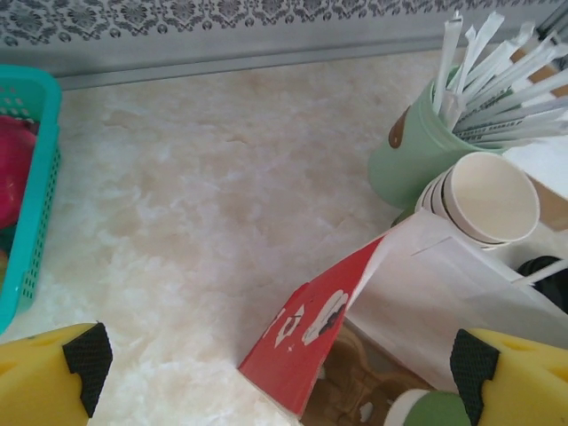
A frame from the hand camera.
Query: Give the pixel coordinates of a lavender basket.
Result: Not in the image
Query: How far is the spot at pixel (x=403, y=197) from where the picture was taken? Answer in m.
Result: 0.448 metres
Query: Do you have the basket in sight?
Result: Yes
Query: depth of the spot at pixel (x=164, y=235)
Answer in m.
Result: 0.412 metres
